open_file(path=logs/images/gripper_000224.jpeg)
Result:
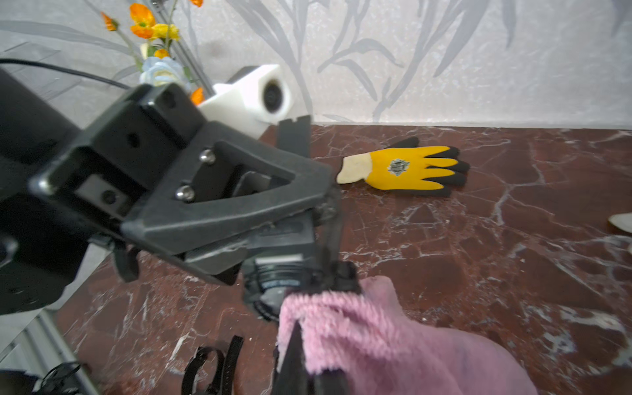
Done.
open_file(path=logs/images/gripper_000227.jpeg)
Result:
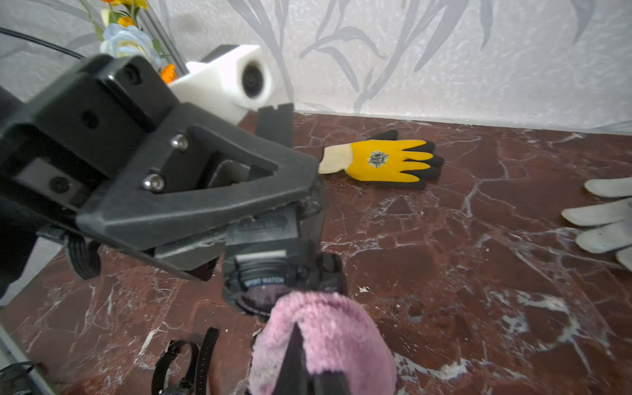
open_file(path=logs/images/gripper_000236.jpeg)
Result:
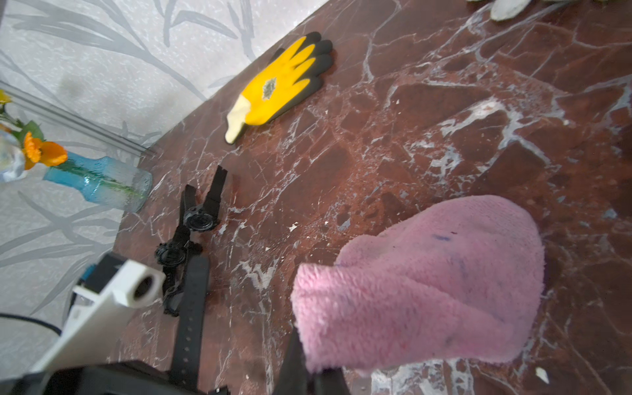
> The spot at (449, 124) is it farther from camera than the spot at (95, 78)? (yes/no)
No
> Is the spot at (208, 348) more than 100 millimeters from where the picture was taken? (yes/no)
Yes
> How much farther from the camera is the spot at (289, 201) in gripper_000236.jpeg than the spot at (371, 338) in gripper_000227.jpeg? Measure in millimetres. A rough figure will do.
240 millimeters
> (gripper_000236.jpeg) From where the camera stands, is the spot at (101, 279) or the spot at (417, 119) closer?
The spot at (101, 279)
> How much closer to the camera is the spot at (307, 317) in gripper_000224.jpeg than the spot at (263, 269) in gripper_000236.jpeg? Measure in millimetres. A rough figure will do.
232 millimeters
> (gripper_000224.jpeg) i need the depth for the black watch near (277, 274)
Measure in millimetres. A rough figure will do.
85 millimeters
